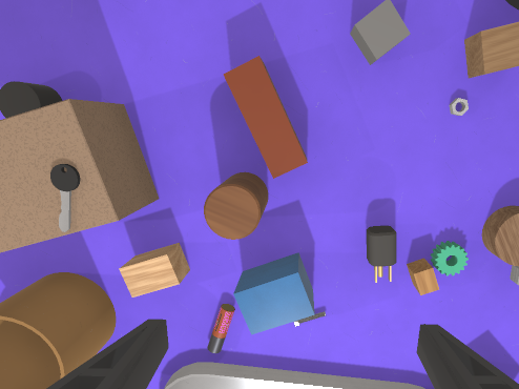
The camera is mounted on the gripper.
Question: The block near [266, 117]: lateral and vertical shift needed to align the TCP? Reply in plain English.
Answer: 2.3 cm left and 6.6 cm up, then it's aligned.

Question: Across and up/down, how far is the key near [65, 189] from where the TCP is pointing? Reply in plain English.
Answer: 15.9 cm left and 1.8 cm up, roughly.

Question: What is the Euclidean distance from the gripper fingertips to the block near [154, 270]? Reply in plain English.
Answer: Around 24.4 cm, I'd say.

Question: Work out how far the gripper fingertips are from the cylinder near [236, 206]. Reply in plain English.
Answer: That's about 17.1 cm.

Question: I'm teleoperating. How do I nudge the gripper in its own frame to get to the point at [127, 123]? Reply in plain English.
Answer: Approximately 14.4 cm left, 6.1 cm up and 23.0 cm forward.

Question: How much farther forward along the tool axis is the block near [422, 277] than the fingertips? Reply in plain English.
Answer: Close to 20.6 cm.

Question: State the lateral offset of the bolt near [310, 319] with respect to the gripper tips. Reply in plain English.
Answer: That's 1.5 cm right.

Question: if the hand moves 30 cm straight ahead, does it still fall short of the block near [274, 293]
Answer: No

